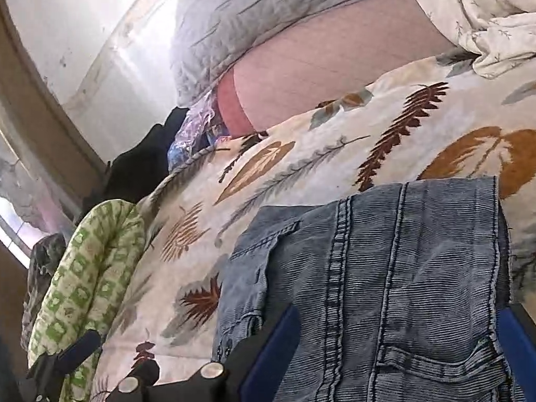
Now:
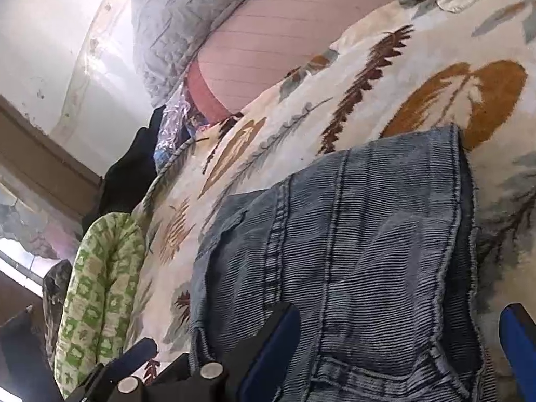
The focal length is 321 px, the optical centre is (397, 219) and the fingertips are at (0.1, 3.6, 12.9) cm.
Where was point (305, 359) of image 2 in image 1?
[366, 350]
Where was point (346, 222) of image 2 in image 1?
[406, 242]
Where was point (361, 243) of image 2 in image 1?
[418, 260]
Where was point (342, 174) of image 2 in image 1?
[402, 202]
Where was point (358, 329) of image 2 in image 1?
[416, 326]
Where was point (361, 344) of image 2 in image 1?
[420, 338]
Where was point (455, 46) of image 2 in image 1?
[488, 110]
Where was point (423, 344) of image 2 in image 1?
[481, 332]
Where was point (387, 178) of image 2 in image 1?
[439, 211]
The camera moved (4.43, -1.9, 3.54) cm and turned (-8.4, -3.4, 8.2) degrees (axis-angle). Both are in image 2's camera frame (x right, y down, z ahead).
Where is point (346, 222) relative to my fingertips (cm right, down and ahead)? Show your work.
Same point in image 1: (406, 242)
Lens distortion: small
With the camera's turn undone = (406, 242) rotated by (8.4, 3.4, -8.2) degrees = (425, 192)
Shift in x = 425 - 346 = 79 px
Pixels from centre = 425 - 397 = 28 px
Depth = (focal length * move right - pixels from centre * move ahead) / shift = (321 * 4.43 - 28 * 3.54) / 79 = (1422.03 - 99.12) / 79 = 1322.91 / 79 = 16.7 cm
Right of the camera = (x - centre x) * depth / focal length = (346 - 397) * 16.7 / 321 = -2.7 cm
Down from the camera = (y - centre y) * depth / focal length = (222 - 219) * 16.7 / 321 = 0.2 cm
Offset = (right, down, depth) - fingertips = (-2.7, 0.2, 16.7) - (0.1, 3.6, 12.9) = (-2.8, -3.4, 3.8) cm
Would the fingertips close on that exact spot? no
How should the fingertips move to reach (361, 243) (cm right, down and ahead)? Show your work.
Same point in image 1: (418, 260)
Lens distortion: small
With the camera's turn undone = (418, 260) rotated by (8.4, 3.4, -8.2) degrees = (439, 208)
Shift in x = 439 - 361 = 78 px
Pixels from centre = 439 - 397 = 42 px
Depth = (focal length * move right - pixels from centre * move ahead) / shift = (321 * 4.43 - 42 * 3.54) / 78 = (1422.03 - 148.68) / 78 = 1273.35 / 78 = 16.3 cm
Right of the camera = (x - centre x) * depth / focal length = (361 - 397) * 16.3 / 321 = -1.8 cm
Down from the camera = (y - centre y) * depth / focal length = (243 - 219) * 16.3 / 321 = 1.2 cm
Offset = (right, down, depth) - fingertips = (-1.8, 1.2, 16.3) - (0.1, 3.6, 12.9) = (-1.9, -2.4, 3.4) cm
Would the fingertips close on that exact spot? no
